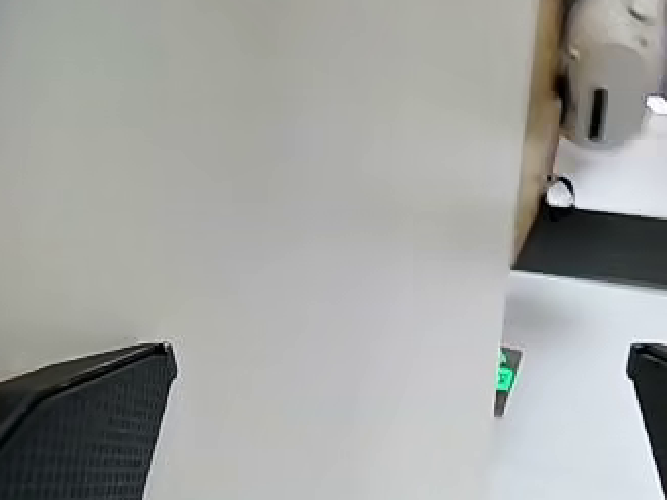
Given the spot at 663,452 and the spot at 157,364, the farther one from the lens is the spot at 157,364.
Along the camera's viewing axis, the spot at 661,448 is 8.5 cm out.
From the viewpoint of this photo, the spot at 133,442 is 9.2 cm away.
